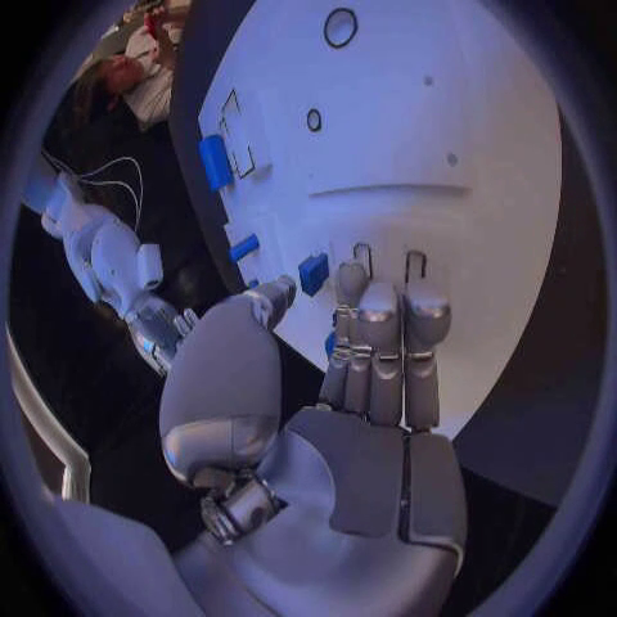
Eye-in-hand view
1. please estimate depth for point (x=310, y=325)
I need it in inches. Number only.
9.3
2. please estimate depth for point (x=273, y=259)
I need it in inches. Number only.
8.1
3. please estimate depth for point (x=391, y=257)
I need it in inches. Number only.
4.0
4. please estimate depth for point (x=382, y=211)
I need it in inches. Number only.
3.7
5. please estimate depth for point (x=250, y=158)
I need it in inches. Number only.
5.1
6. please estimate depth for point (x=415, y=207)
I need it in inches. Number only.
3.1
